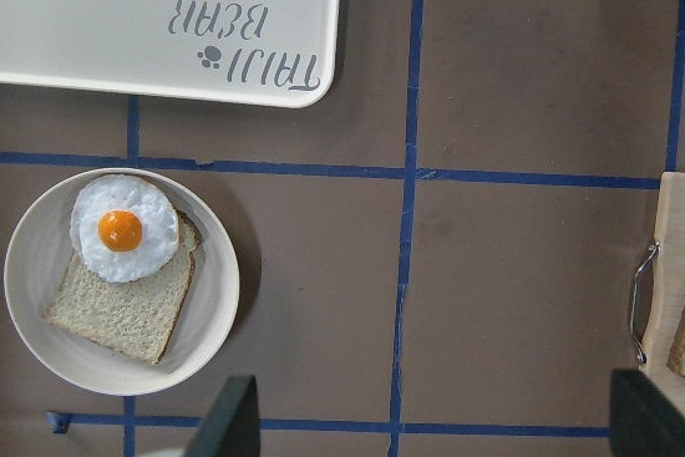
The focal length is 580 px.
the orange yolk camera range: 47.5 centimeters
the plate at (x=40, y=248) depth from viewpoint: 50.0 centimeters
the orange yolk width estimate: 3.4 centimeters
